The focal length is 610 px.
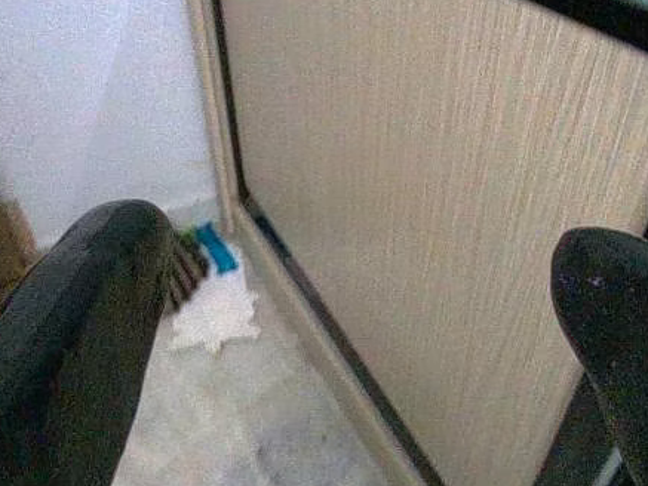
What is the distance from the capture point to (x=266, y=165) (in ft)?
3.21

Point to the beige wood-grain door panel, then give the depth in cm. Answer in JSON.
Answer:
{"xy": [442, 208], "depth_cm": 53.0}

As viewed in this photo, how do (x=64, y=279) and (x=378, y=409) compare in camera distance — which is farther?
(x=378, y=409)

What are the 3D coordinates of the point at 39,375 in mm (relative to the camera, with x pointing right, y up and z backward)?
(-29, -13, -62)

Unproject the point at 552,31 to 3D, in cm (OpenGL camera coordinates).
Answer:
(13.5, 12.6, -35.2)

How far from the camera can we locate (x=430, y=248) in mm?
573

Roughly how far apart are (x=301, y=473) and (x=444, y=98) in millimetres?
614

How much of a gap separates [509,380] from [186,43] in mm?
786

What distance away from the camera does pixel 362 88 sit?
58.8cm

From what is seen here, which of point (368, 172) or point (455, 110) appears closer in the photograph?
point (455, 110)

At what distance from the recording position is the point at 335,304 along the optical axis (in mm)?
890

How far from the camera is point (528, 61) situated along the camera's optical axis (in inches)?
14.87

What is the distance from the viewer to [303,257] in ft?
3.15

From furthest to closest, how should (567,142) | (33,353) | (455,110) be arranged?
(455,110), (567,142), (33,353)

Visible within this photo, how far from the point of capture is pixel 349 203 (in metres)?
0.72

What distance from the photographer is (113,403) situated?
79 mm

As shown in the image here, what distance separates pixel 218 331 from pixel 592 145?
801mm

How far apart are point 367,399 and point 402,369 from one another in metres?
0.14
